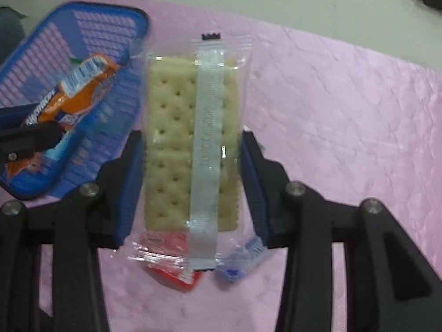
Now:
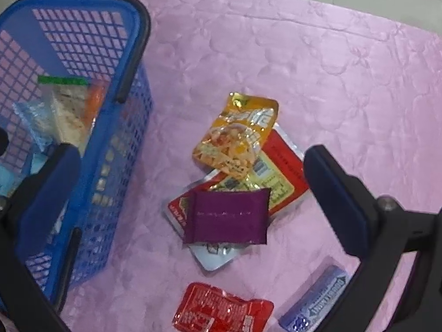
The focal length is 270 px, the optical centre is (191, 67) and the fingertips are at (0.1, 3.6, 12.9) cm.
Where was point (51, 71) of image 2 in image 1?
[79, 60]
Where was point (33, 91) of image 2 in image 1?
[64, 70]
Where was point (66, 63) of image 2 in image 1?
[91, 54]
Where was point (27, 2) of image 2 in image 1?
[70, 6]
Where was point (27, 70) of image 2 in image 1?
[62, 56]
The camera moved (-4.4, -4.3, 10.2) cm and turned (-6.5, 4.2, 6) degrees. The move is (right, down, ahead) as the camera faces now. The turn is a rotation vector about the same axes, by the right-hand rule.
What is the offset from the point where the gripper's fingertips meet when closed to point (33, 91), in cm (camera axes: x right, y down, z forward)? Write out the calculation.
In image 1: (64, 70)
Lens distortion: noticeable, but triangulation still works here
Corrected for the turn = (64, 70) rotated by (6.5, -4.2, -6) degrees = (38, 54)
Parallax in y = 54 - 91 = -37 px
Pixels from centre = 54 - 67 = -13 px
Depth = (focal length · move down - pixels from centre · move ahead) / parallax = (270 · (-4.3) - (-13) · 10.2) / (-37) = (-1161 - (-132.6)) / (-37) = -1028.4 / (-37) = 27.8 cm
Right of the camera ≈ -18.7 cm
Down from the camera ≈ 2.8 cm
From the fingertips = (right, down, depth) - fingertips = (-18.7, 2.8, 27.8) - (0.1, 3.6, 12.9) = (-18.8, -0.8, 14.9) cm
Between the fingers? no
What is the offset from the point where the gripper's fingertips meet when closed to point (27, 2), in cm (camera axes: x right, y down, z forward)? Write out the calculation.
In image 1: (70, 6)
Lens distortion: too large to triangulate
Depth by eye ≈ 23.2 cm
Right of the camera ≈ -16.8 cm
Down from the camera ≈ -6.6 cm
From the fingertips = (right, down, depth) - fingertips = (-16.8, -6.6, 23.2) - (0.1, 3.6, 12.9) = (-16.9, -10.2, 10.3) cm
Between the fingers? no
